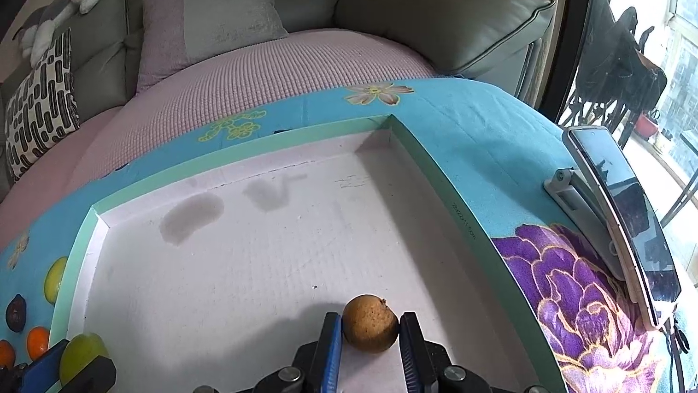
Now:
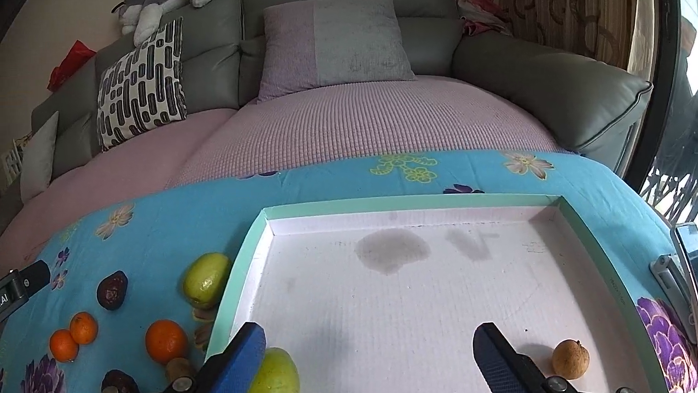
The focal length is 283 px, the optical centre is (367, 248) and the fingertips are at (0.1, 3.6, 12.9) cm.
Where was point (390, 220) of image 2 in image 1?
[192, 186]
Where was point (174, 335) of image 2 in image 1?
[40, 337]
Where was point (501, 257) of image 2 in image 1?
[302, 200]
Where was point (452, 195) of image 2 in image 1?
[250, 142]
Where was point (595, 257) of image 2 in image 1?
[432, 179]
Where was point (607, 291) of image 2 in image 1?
[451, 222]
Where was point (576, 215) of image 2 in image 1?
[408, 133]
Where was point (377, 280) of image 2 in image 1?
[168, 253]
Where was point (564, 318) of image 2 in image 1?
[378, 265]
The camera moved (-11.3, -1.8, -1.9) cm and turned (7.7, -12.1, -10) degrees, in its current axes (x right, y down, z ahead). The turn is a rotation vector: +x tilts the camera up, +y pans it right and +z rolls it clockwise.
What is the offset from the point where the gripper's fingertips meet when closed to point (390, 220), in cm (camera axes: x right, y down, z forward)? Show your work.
In image 1: (192, 186)
Lens distortion: too large to triangulate
Estimated depth ~ 24.9 cm
Right of the camera = (x - centre x) * depth / focal length = (390 - 367) * 24.9 / 283 = 2.0 cm
Down from the camera = (y - centre y) * depth / focal length = (220 - 248) * 24.9 / 283 = -2.5 cm
Offset = (right, down, depth) - fingertips = (2.0, -2.5, 24.9) - (0.1, 3.6, 12.9) = (1.9, -6.1, 12.0) cm
Between the fingers? no
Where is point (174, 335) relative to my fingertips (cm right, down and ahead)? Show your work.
In image 1: (40, 337)
Lens distortion: too large to triangulate
Estimated depth ~ 16.4 cm
Right of the camera ~ -14.0 cm
Down from the camera ~ 6.3 cm
Offset = (right, down, depth) - fingertips = (-14.0, 6.3, 16.4) - (0.1, 3.6, 12.9) = (-14.1, 2.7, 3.5) cm
Between the fingers? no
